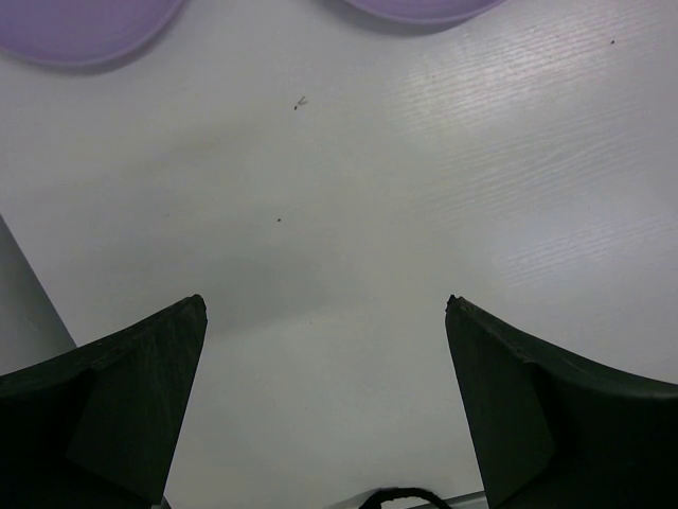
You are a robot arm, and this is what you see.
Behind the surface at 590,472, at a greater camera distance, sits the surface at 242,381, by 11.9 inches.
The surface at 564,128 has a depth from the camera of 11.9 inches.
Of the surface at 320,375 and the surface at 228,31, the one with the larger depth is the surface at 320,375.
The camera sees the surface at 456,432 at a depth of 15.0 inches.
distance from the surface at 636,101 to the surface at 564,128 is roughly 2.1 inches
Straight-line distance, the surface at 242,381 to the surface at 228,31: 11.0 inches.
